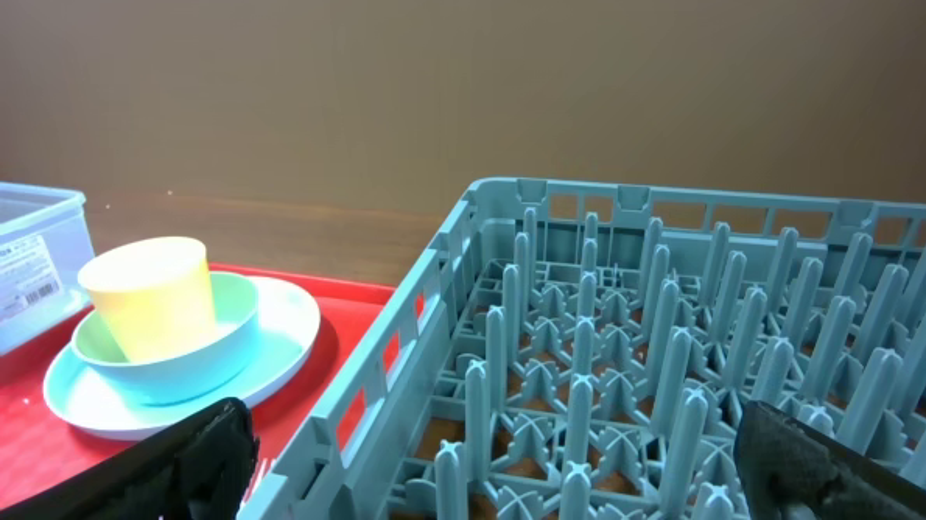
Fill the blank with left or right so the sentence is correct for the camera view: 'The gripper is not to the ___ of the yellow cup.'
Left
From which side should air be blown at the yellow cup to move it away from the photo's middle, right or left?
Right
